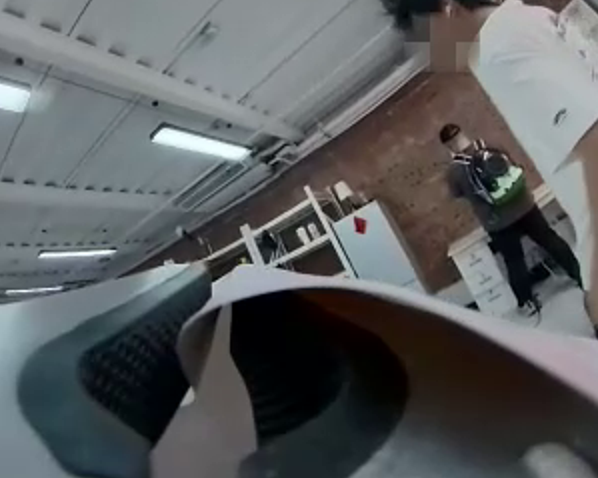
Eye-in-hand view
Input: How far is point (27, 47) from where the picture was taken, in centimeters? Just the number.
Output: 93.0
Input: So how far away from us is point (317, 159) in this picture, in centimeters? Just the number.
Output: 372.0
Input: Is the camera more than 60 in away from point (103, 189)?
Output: yes
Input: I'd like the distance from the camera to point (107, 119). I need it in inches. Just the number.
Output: 77.1
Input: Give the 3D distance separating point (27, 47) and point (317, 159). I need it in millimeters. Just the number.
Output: 3226
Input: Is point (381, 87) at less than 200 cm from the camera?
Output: no
